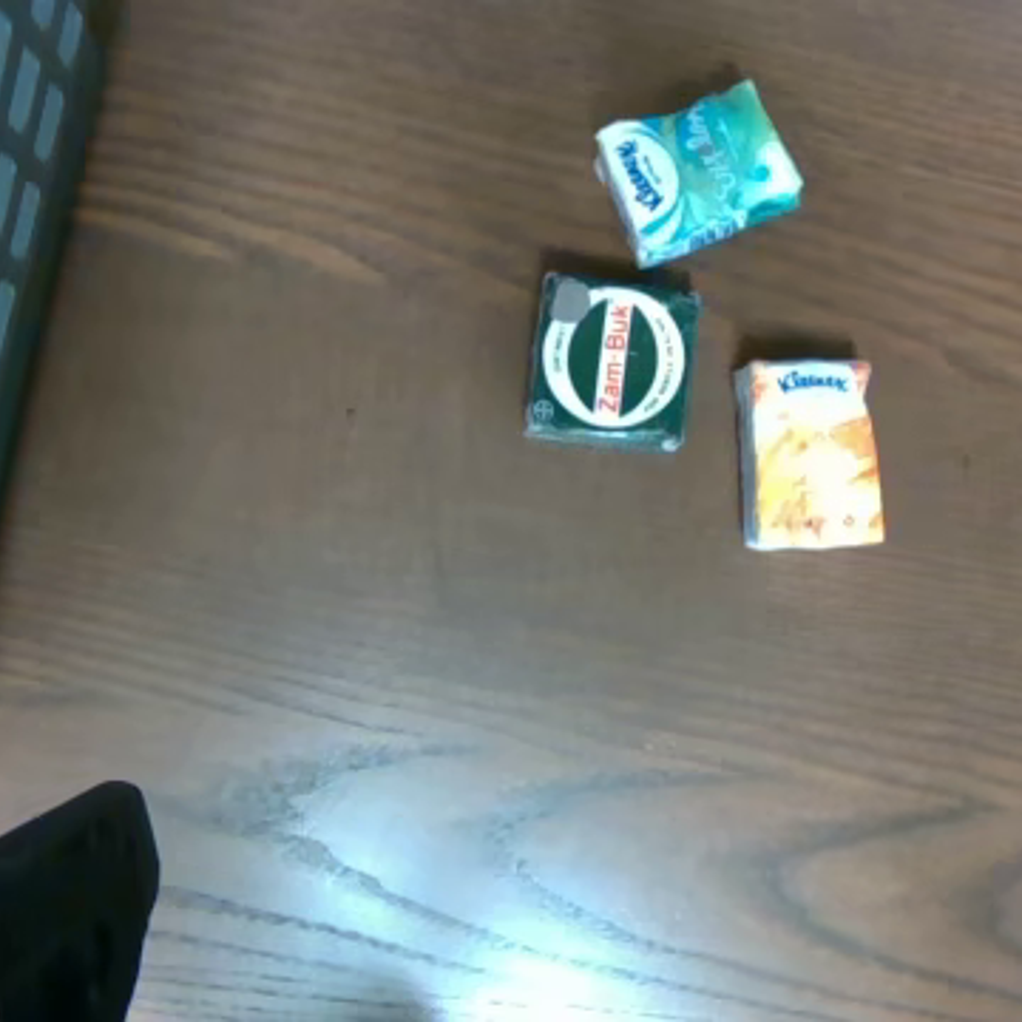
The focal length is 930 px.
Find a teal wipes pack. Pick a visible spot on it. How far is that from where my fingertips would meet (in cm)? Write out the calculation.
Where the fingertips would meet: pixel (582, 839), depth ≈ 9.5 cm
Teal wipes pack: pixel (694, 168), depth ≈ 35.7 cm
Ahead = object depth - fingertip depth = 35.7 - 9.5 = 26.2 cm
Right of the fingertips ≈ 4.0 cm
Down from the fingertips ≈ -16.7 cm
Straight-line distance = sqrt(ahead^2 + right^2 + down^2) = sqrt(26.2^2 + 4.0^2 + (-16.7)^2) = 31.3 cm
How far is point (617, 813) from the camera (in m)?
0.373
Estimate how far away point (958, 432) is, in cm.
39.7
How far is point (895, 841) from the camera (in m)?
0.383
